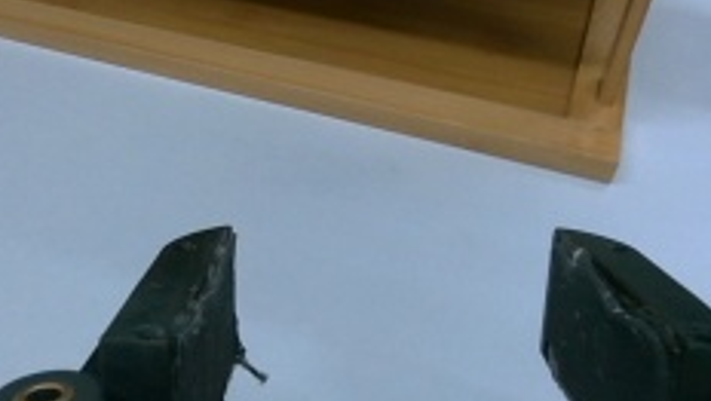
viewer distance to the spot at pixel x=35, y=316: 18 centimetres
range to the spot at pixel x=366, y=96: 25 centimetres
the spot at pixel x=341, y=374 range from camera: 17 centimetres
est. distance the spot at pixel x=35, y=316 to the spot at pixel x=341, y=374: 9 centimetres
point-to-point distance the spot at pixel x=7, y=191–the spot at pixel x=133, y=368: 18 centimetres
